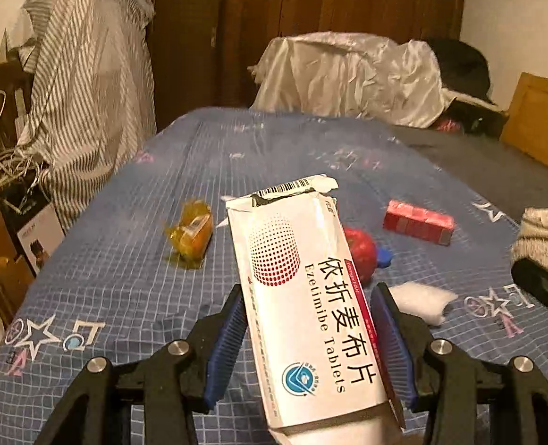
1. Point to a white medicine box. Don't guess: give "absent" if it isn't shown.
(309, 312)
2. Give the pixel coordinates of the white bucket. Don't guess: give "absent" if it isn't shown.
absent
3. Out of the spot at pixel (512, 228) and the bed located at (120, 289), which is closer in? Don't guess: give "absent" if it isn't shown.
the bed located at (120, 289)
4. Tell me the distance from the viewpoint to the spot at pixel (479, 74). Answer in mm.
1407 mm
